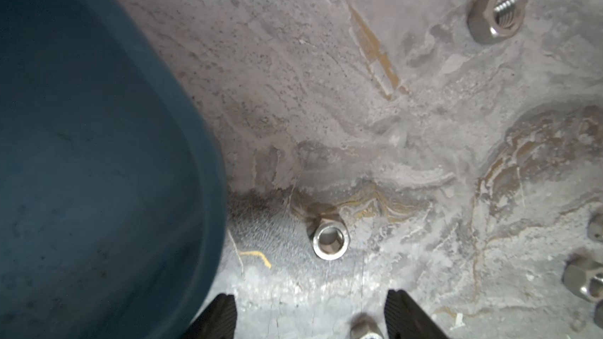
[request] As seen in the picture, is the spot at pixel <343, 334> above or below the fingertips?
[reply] Below.
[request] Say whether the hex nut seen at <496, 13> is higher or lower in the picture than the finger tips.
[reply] Higher.
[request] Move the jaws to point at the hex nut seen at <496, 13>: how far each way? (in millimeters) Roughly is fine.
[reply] Right by 103 mm; up by 99 mm.
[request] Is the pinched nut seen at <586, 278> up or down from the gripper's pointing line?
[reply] Down.
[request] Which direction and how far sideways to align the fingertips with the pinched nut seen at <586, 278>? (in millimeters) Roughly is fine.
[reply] Right by 186 mm.
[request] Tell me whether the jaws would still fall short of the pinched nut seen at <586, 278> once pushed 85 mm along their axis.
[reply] No.
